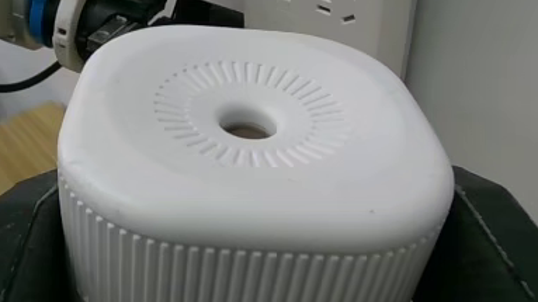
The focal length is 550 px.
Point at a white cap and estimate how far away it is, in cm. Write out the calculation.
Position in the image: (247, 270)
Edges: (63, 210), (434, 237)
Size in the image = sqrt((434 - 63)^2 + (237 - 210)^2) = 372 px
Real size: about 4.8 cm
Distance from the camera = focal length * real size / size in the image = 550 * 4.8 / 372 = 7.1 cm
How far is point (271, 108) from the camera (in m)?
0.088
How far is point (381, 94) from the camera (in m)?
0.091
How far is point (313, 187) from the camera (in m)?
0.069
